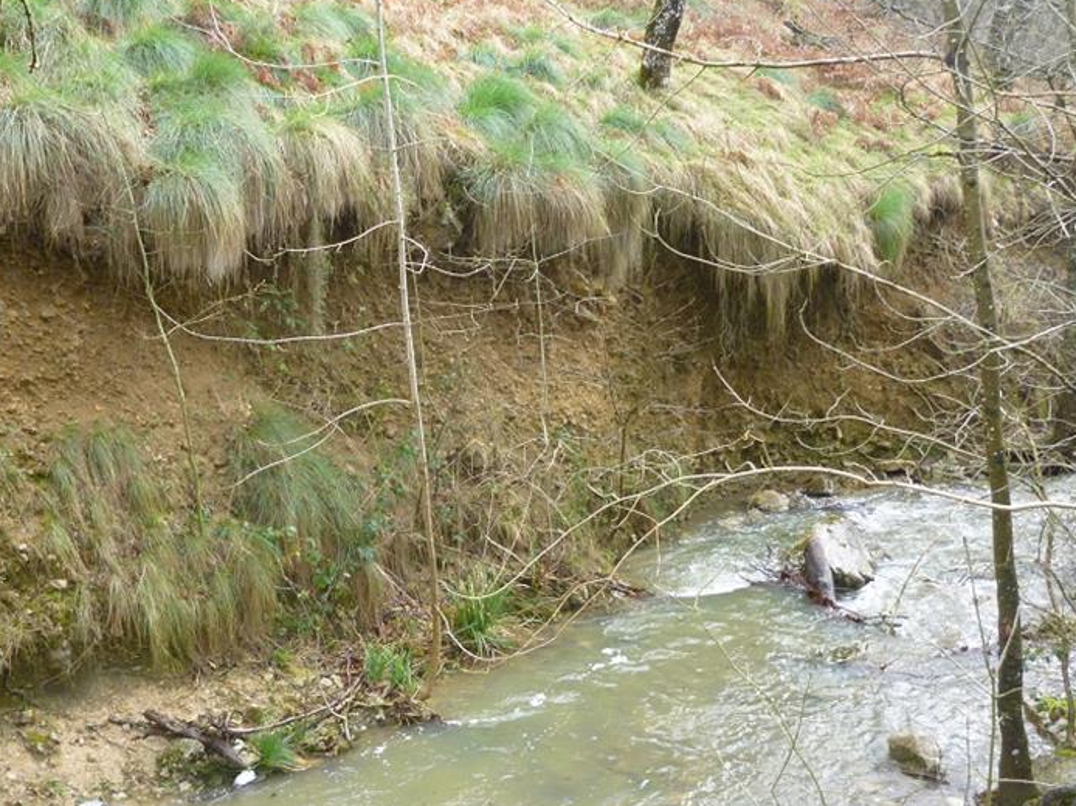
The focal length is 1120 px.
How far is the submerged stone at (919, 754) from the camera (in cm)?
496.1
